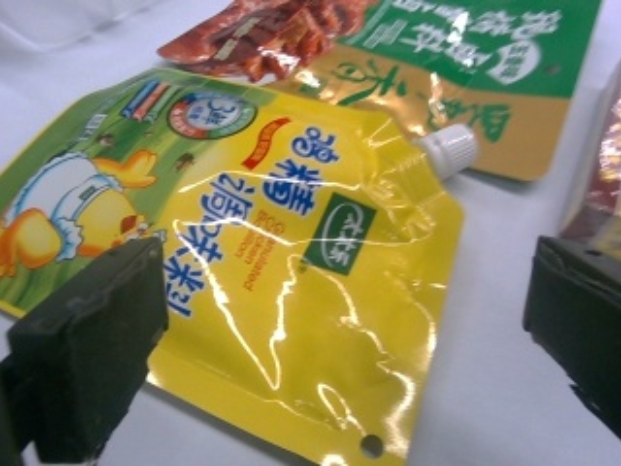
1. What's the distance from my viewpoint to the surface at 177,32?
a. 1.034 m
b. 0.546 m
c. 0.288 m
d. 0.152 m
c
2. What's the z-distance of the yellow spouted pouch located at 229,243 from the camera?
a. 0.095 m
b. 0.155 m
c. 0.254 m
b
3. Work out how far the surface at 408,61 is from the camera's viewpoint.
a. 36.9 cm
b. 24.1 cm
b
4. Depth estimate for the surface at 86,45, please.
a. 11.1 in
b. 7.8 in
a
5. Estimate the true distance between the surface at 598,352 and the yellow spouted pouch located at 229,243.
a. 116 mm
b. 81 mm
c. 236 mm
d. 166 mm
a
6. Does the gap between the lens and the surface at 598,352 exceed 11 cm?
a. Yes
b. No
b
